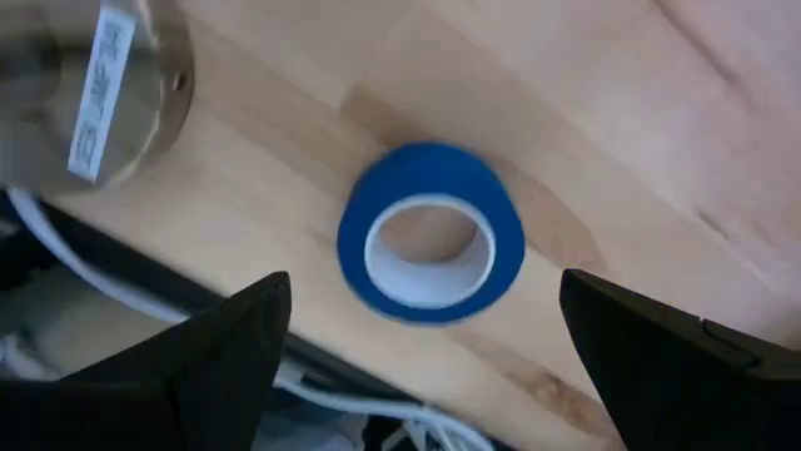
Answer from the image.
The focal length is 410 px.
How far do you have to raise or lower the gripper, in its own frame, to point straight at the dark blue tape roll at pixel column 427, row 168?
The gripper should go 0.027 meters up.
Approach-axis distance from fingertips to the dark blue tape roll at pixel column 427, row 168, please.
0.032 meters ahead.
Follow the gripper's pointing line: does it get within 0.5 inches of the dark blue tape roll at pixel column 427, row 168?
No
